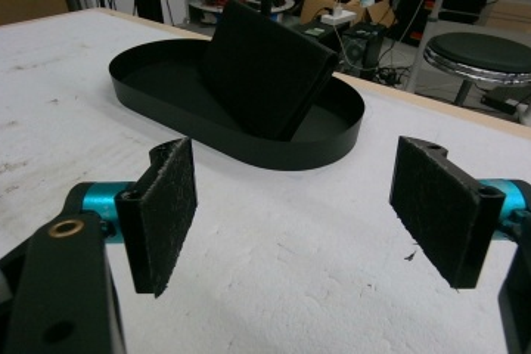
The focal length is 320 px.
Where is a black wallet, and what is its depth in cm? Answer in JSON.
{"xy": [267, 68], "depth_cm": 30.2}
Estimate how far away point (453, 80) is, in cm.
201.2
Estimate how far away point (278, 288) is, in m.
0.188
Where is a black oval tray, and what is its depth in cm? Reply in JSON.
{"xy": [161, 89], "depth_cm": 37.8}
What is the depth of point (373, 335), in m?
0.168
